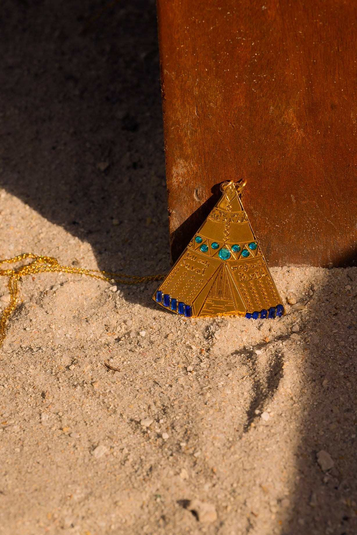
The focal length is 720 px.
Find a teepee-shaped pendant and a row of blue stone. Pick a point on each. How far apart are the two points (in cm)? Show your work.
Teepee-shaped pendant: pixel (222, 268), depth ≈ 26.2 cm
Row of blue stone: pixel (267, 313), depth ≈ 26.6 cm
Gap in the image plane ≈ 2.4 cm
Depth gap = 26.6 - 26.2 = 0.4 cm
Distance = sqrt(gap in the image plane^2 + depth gap^2) = sqrt(2.4^2 + 0.4^2) = 2.4 cm
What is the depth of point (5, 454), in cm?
23.3
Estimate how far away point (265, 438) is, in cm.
23.2
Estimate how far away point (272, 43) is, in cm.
23.8
